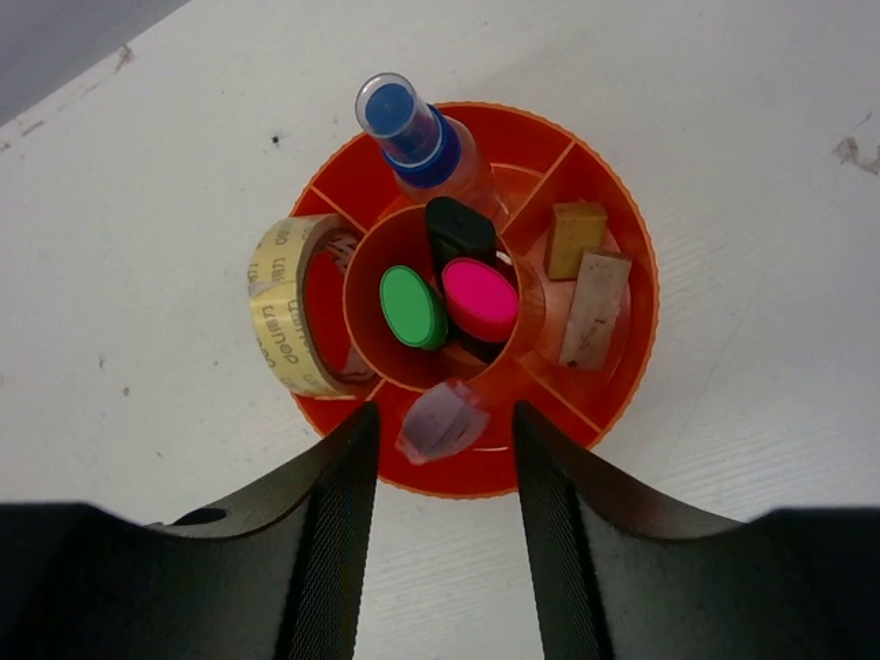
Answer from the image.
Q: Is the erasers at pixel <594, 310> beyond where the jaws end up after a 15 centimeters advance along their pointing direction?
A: No
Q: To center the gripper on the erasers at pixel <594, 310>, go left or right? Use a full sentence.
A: Compared with the jaws, the erasers at pixel <594, 310> is off to the right.
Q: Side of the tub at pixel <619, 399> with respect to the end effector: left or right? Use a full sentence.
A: To grasp the tub at pixel <619, 399>, the jaws have to slide right.
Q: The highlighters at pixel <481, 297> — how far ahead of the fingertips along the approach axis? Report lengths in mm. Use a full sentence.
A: In the gripper's forward direction, the gap from the tips to the highlighters at pixel <481, 297> measures 34 millimeters.
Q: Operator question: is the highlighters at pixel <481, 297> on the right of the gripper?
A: Yes
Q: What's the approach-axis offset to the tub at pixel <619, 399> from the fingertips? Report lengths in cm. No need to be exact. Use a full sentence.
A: Projected onto the approach axis, the distance from the fingertips to the tub at pixel <619, 399> comes to 3 centimeters.
